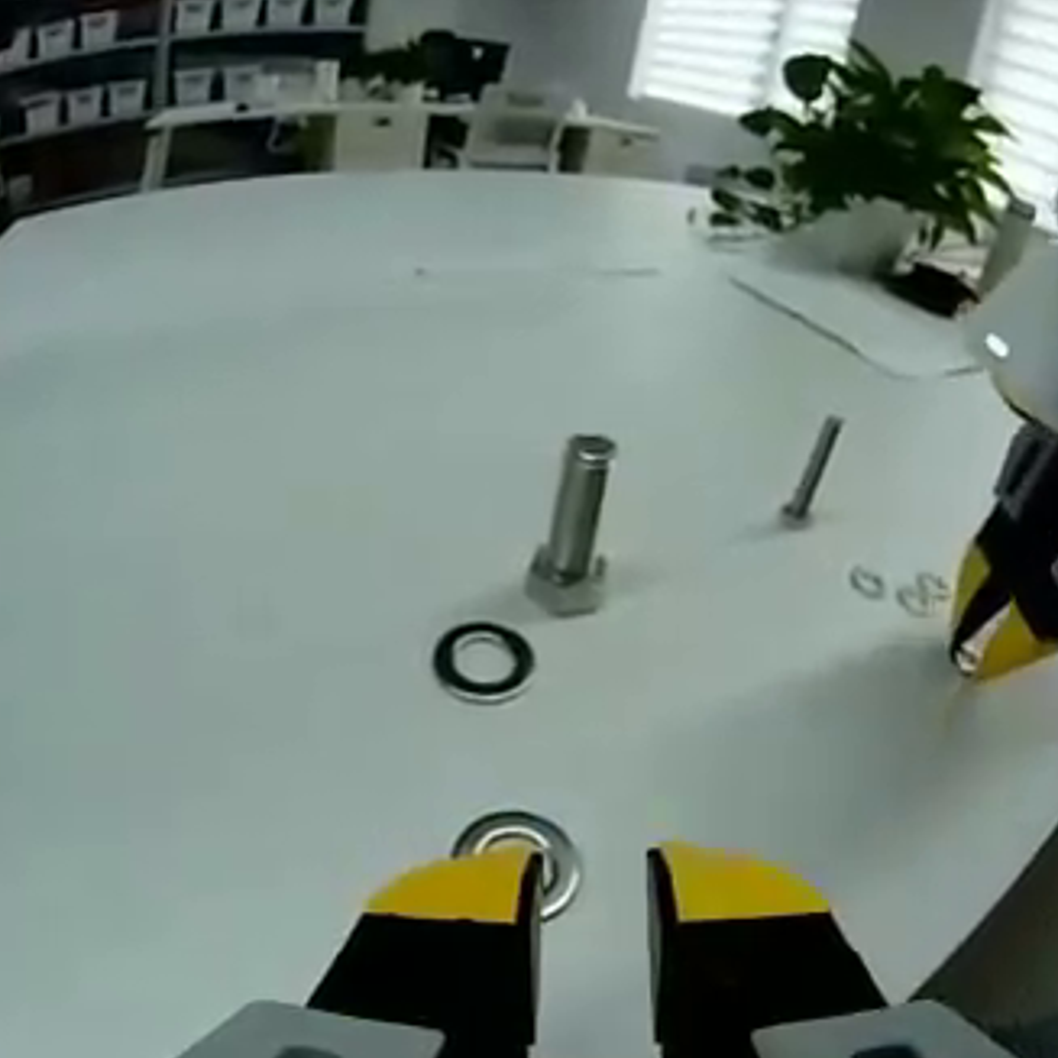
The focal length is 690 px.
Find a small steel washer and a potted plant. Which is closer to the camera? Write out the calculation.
Small steel washer: at (483, 690), depth ≈ 23.1 cm
Potted plant: at (878, 166), depth ≈ 80.6 cm
Depths: 23.1 < 80.6
Closer to the camera: small steel washer
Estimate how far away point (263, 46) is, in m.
4.05
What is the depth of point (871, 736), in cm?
24.1
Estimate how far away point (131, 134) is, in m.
3.84
